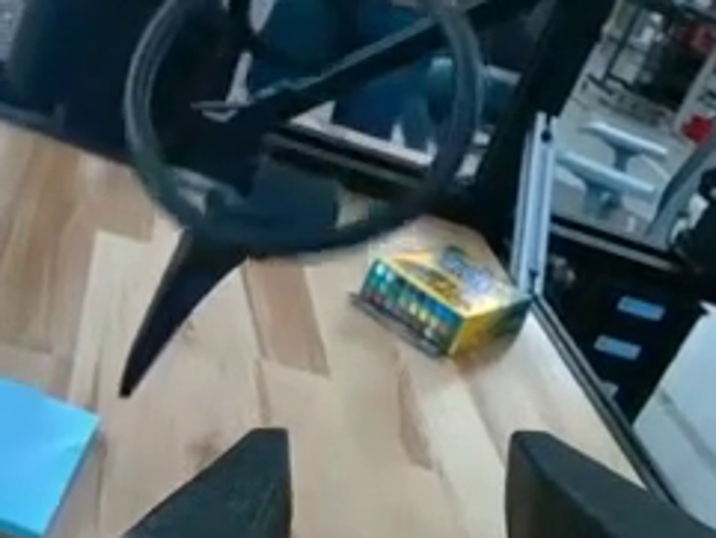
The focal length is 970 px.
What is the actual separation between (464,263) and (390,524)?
0.290 m

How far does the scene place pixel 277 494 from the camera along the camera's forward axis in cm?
8.8

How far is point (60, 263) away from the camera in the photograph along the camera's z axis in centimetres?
51.3

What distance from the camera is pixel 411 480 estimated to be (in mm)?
455

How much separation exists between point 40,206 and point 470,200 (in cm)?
39.5

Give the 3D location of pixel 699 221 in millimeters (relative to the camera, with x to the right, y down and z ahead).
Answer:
(320, -44, 916)

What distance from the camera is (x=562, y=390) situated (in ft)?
2.015

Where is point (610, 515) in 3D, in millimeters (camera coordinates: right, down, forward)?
(22, 21, 83)

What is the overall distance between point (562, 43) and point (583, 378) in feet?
0.934

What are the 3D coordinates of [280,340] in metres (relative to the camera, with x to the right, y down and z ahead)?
(-0.043, 0.040, 0.532)

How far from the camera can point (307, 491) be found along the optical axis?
416 millimetres

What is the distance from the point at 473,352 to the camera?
0.614 meters

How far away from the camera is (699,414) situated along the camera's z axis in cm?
297.9

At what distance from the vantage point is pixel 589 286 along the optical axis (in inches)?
34.87

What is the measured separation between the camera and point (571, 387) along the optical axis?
2.044 ft
